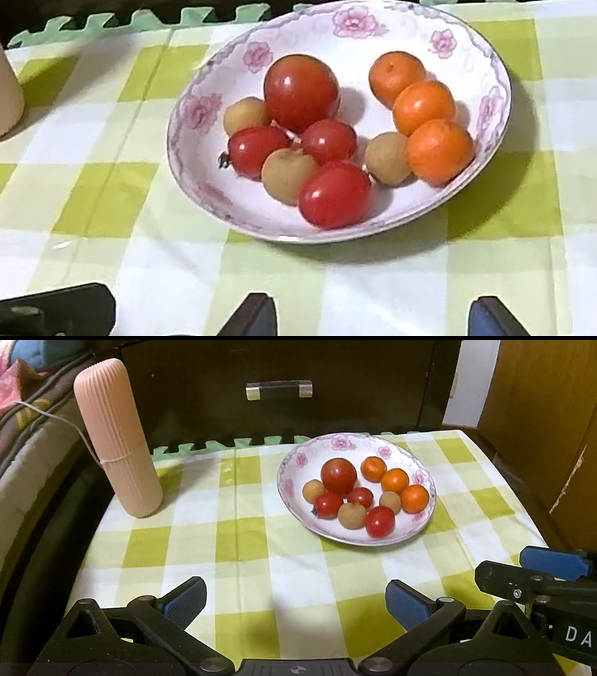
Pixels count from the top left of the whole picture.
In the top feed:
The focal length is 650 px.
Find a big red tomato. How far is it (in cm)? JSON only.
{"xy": [300, 91], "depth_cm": 34.2}
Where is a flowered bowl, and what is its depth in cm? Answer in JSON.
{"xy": [486, 112], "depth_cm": 33.3}
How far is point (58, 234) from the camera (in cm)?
34.4
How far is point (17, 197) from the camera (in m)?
0.368
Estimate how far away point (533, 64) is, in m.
0.384
